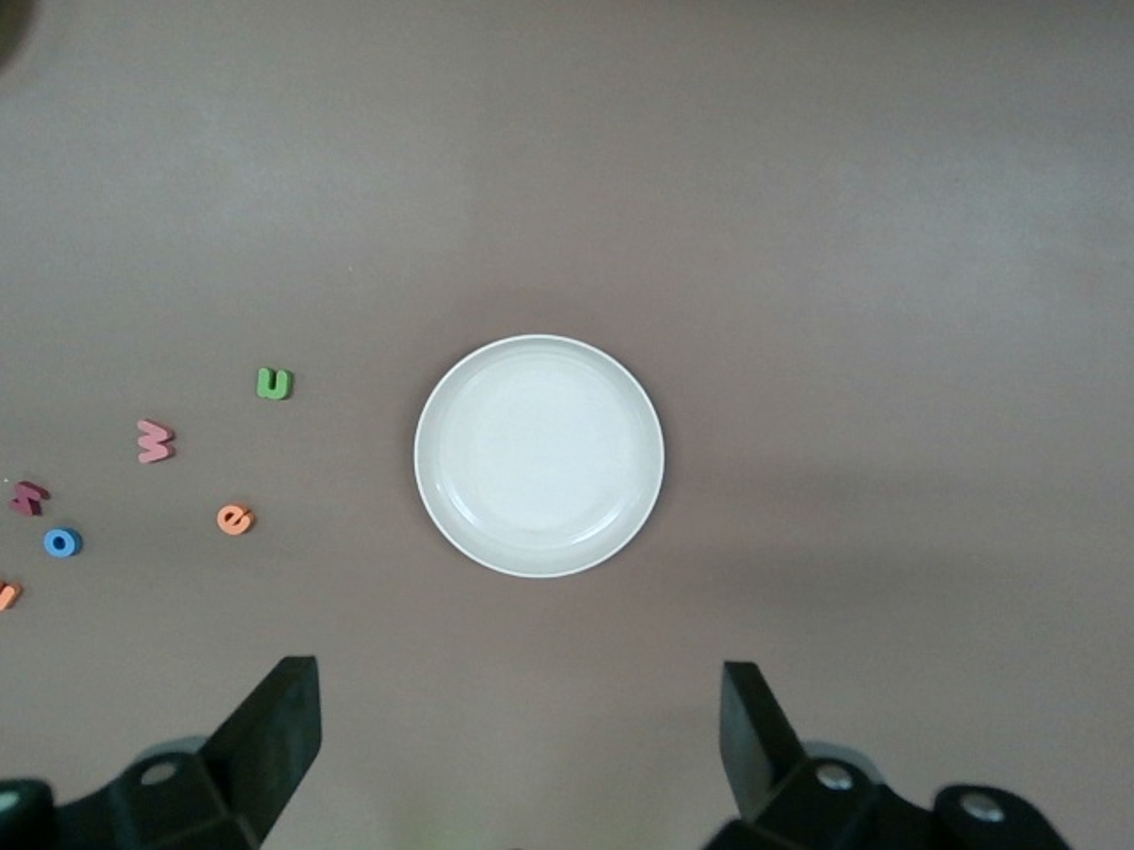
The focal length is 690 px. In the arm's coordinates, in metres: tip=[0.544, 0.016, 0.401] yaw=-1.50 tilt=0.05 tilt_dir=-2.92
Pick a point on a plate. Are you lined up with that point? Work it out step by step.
Plate: pixel (537, 447)
Going straight down, the gripper lands at: (549, 421)
Error right in the picture ~ -0.010 m
Error up in the picture ~ -0.020 m
Picture right, in the arm's axes = (cos(yaw), sin(yaw)) = (cos(-1.50), sin(-1.50)) = (0.071, -0.997)
Picture up, in the arm's axes = (-sin(yaw), cos(yaw)) = (0.997, 0.071)
Move = error right * picture right + error up * picture up = -0.010 * (0.071, -0.997) + (-0.020) * (0.997, 0.071) = (-0.021, 0.009) m
New position = tip + move = (0.544, 0.016) + (-0.021, 0.009) = (0.523, 0.025) m
Length of the move = sqrt((-0.021)**2 + 0.009**2) = 0.023 m
Lined up (within 0.02 m)? 0.023 >= 0.02, so no
